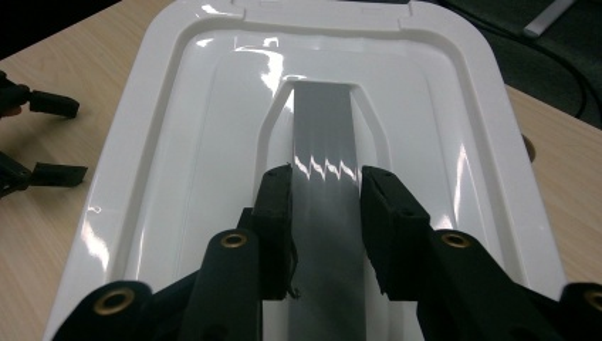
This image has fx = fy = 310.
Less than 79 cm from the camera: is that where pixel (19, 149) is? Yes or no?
yes

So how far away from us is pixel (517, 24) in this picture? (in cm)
about 143.5 cm

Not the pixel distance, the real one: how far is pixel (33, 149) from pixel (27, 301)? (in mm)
about 164 mm

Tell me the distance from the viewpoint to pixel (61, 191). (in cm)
about 30.4 cm

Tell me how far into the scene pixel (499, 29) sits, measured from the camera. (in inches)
about 56.2 in

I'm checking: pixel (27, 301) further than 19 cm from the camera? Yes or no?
yes

